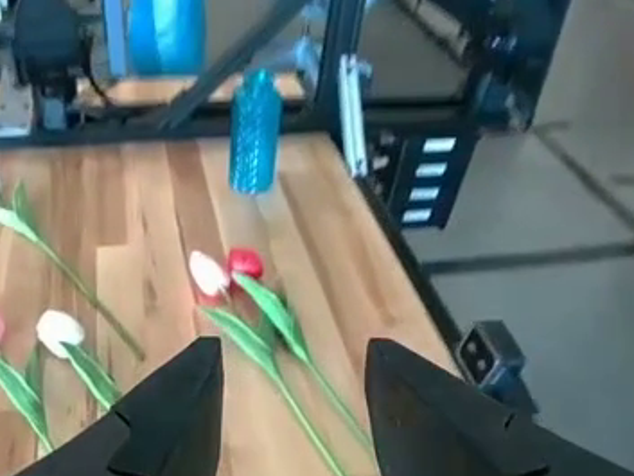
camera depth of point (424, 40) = 3.47 meters
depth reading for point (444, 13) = 3.30 meters
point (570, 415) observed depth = 1.55 meters
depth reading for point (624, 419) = 1.57 meters
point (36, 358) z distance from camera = 0.47 meters
